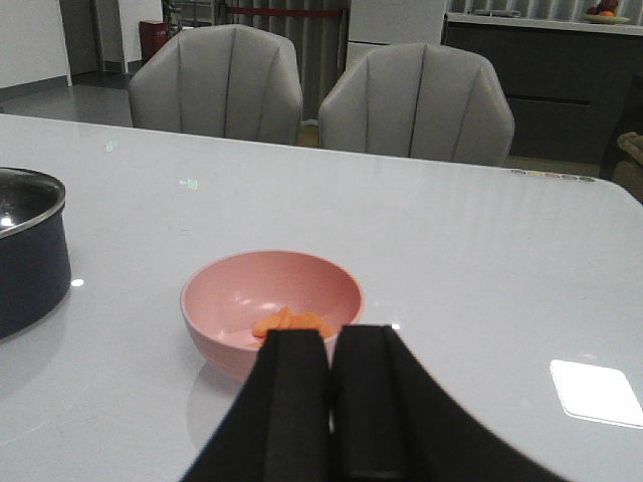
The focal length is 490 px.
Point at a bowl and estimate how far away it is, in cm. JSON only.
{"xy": [242, 288], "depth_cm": 43.0}
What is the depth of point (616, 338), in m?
0.440
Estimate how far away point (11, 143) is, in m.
0.874
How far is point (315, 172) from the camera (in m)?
0.808
